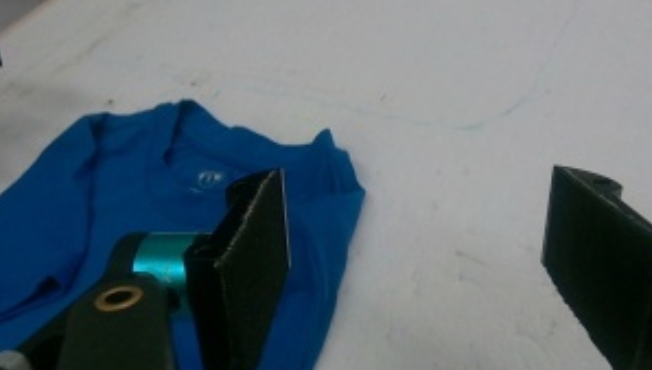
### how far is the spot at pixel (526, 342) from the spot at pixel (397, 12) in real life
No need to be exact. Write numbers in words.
Nine inches.

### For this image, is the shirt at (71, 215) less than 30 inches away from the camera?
Yes.

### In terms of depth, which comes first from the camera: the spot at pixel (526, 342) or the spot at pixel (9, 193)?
The spot at pixel (526, 342).

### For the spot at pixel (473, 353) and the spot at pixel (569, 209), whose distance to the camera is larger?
The spot at pixel (473, 353).

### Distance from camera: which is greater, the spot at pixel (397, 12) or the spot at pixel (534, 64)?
The spot at pixel (397, 12).

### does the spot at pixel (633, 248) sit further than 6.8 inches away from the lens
No.

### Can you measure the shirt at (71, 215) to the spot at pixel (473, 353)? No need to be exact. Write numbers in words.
Ten inches.

